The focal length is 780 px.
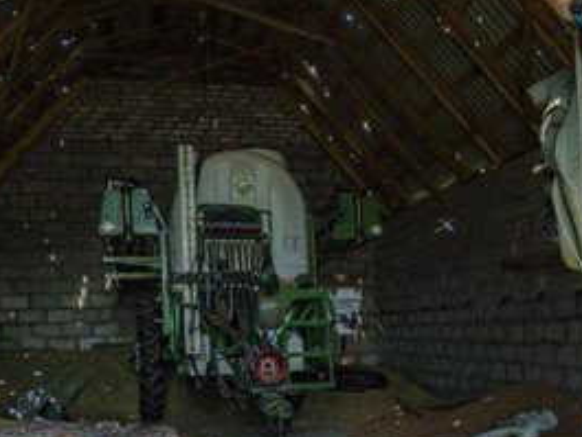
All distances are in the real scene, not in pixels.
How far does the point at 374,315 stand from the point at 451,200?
315cm

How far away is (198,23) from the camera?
10.8 meters

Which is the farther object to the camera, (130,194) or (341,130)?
(341,130)

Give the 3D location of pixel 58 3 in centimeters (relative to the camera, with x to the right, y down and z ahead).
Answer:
(-248, -226, 869)

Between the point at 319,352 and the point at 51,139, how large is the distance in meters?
6.70

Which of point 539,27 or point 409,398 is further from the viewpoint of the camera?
point 409,398

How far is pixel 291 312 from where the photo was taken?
6.38 metres

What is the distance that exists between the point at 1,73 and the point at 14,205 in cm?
290

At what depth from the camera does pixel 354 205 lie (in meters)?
7.64

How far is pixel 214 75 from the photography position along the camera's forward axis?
11972mm

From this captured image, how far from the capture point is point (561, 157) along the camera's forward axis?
4.02 ft

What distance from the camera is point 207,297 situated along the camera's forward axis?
639 centimetres

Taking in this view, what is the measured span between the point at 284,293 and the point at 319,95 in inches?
215

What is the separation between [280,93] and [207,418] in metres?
6.29

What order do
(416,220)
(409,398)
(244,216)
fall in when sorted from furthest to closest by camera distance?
(416,220) > (409,398) > (244,216)

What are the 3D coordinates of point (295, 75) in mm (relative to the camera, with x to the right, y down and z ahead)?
(76, -2008, 11429)

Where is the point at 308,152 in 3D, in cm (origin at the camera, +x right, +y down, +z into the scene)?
(29, -100, 1238)

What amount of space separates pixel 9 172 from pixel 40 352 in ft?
8.66

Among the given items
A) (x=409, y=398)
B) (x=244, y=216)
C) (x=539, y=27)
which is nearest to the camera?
(x=539, y=27)

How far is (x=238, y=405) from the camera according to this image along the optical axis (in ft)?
22.5

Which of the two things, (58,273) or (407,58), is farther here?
(58,273)

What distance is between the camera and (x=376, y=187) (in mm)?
11283

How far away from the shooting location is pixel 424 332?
9609 millimetres
